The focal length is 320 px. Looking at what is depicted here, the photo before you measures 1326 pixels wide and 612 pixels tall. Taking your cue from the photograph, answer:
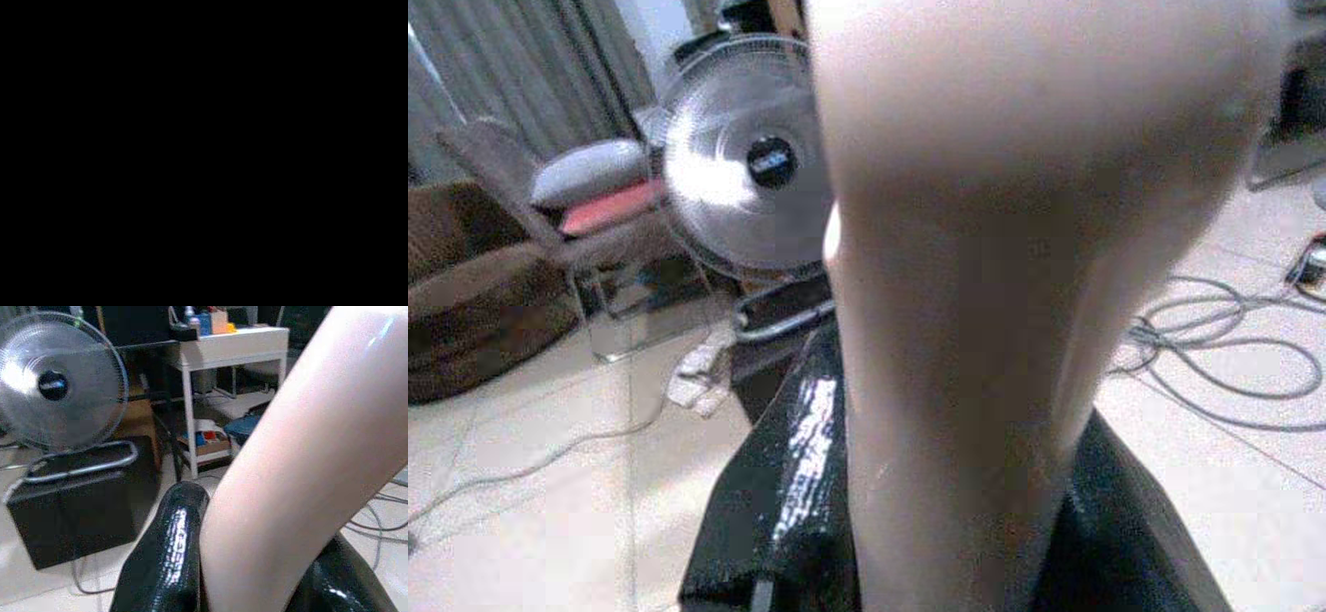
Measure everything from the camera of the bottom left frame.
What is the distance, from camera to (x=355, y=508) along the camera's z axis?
6.0 cm

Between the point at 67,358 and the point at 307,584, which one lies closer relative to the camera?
the point at 307,584

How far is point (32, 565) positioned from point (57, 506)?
0.267 meters

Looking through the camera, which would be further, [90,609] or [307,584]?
[90,609]

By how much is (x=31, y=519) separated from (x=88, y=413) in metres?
0.371

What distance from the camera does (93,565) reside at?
3.515 feet

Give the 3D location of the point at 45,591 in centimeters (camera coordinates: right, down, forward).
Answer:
(-49.1, 41.2, 98.9)

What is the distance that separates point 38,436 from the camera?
100.0 cm

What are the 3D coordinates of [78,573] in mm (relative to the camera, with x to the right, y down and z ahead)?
(-411, 377, 1045)

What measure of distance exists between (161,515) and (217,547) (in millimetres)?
18

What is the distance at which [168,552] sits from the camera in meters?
0.059

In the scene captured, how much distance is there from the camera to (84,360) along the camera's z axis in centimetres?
99.5

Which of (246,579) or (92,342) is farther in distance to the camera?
(92,342)

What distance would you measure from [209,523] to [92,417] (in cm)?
103.7

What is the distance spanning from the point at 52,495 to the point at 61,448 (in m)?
0.160

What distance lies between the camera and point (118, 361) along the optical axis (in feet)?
3.330

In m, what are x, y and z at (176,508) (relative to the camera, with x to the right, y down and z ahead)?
(-0.006, 0.011, 0.072)

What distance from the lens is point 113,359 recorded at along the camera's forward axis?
1011mm

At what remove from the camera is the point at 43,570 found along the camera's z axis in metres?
1.068

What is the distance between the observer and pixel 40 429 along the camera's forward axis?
0.995 metres
